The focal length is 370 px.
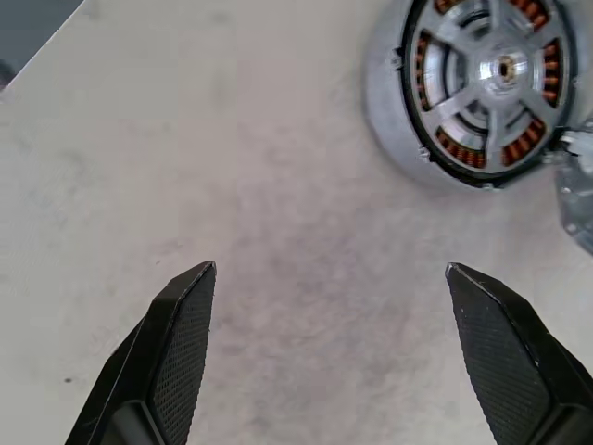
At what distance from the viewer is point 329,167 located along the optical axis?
0.164 meters

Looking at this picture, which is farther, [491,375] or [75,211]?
[75,211]

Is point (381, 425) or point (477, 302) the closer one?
point (477, 302)

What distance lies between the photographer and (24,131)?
0.124 m

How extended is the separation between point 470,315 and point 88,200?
132 millimetres

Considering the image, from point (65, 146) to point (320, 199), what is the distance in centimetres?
10.2

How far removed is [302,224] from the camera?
162 mm

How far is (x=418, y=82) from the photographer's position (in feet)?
0.481

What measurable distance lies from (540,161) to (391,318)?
103 millimetres

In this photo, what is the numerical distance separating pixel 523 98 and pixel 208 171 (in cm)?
14.0

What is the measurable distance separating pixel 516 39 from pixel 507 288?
4.90 inches

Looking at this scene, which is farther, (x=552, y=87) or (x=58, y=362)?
(x=552, y=87)

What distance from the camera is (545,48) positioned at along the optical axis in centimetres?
16.0

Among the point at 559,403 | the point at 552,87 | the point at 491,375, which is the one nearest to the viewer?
the point at 559,403

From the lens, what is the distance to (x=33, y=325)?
0.423 feet

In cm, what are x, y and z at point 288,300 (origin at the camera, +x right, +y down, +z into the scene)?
(-0.2, 3.6, 16.4)

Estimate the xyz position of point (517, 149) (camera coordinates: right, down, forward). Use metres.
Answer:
(0.103, -0.033, 0.163)

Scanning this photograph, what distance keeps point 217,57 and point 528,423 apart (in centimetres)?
15.0

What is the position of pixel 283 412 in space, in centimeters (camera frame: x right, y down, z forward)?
(-0.4, 8.9, 17.0)

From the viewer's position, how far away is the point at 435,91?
14.9 centimetres

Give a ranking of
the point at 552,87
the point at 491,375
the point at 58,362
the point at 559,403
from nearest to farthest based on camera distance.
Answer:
1. the point at 559,403
2. the point at 491,375
3. the point at 58,362
4. the point at 552,87

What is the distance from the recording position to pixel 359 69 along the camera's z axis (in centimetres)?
16.4

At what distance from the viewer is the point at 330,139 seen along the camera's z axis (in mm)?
163
